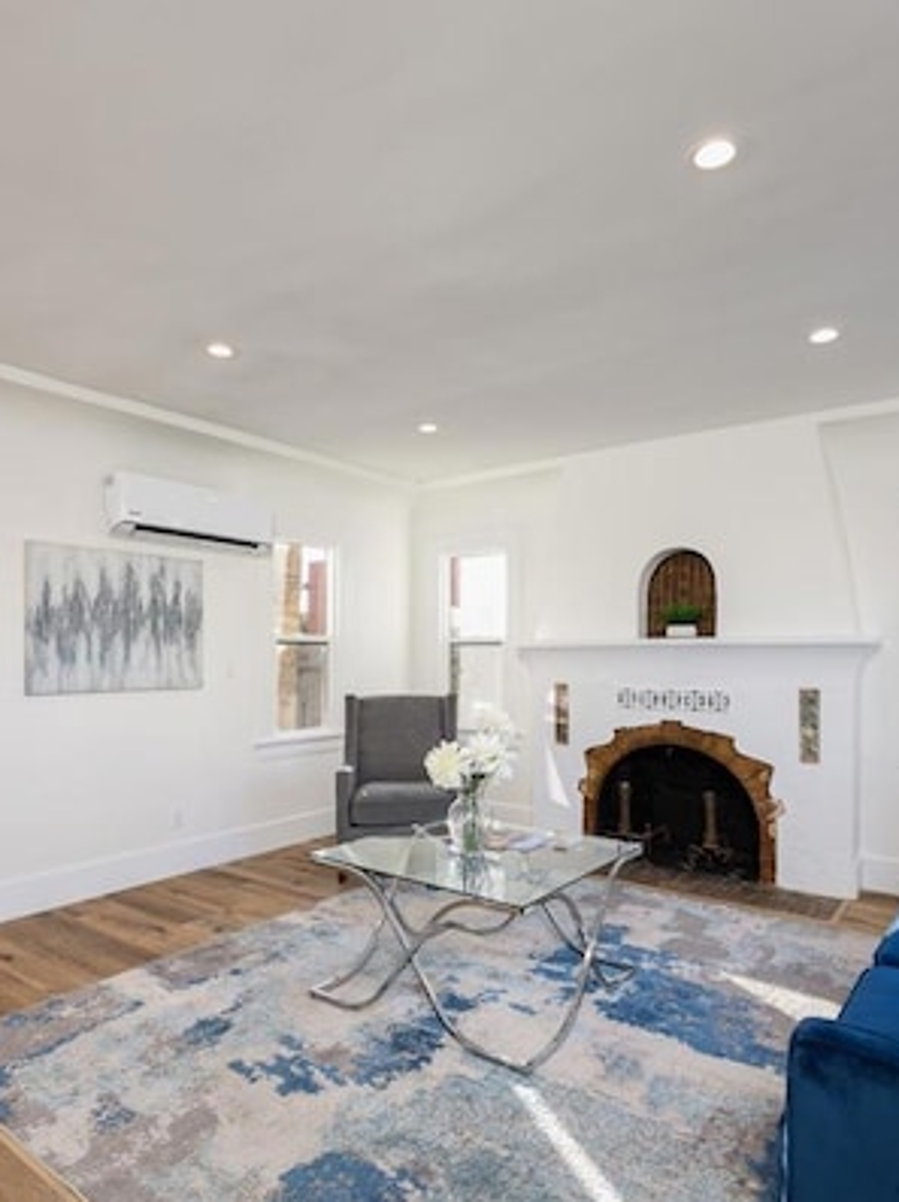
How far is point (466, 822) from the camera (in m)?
3.074
